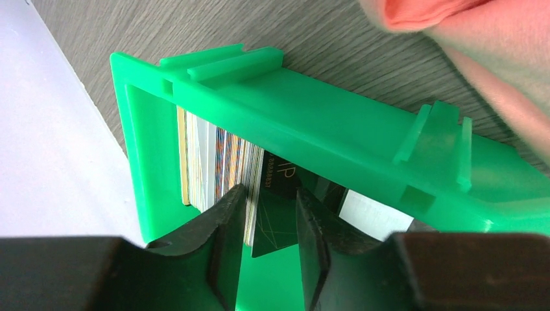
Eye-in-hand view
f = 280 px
Input: Farther one, pixel (425, 189) or pixel (43, 136)? Use a full sentence.
Output: In this photo, of pixel (425, 189) and pixel (43, 136), the more distant one is pixel (43, 136).
Input: If you stretched a string from pixel (396, 91) straight to pixel (519, 115), how long would it be? Use a full sentence.
Output: distance from pixel (396, 91) to pixel (519, 115) is roughly 1.9 in
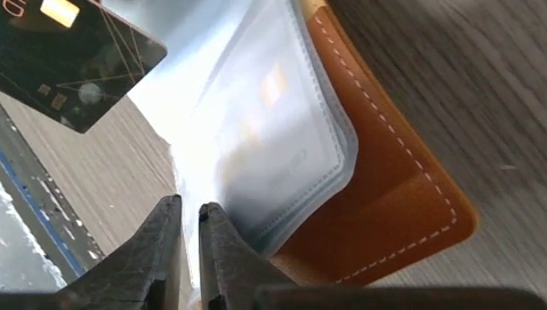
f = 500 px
Input: Farther one, pixel (67, 69) or pixel (525, 100)? Use a full sentence.
Output: In this photo, of pixel (67, 69) and pixel (525, 100), the more distant one is pixel (67, 69).
Input: If you stretched a string from pixel (498, 109) straight to pixel (295, 291), how long would it be? Use a full sentence.
Output: distance from pixel (498, 109) to pixel (295, 291) is roughly 4.1 in
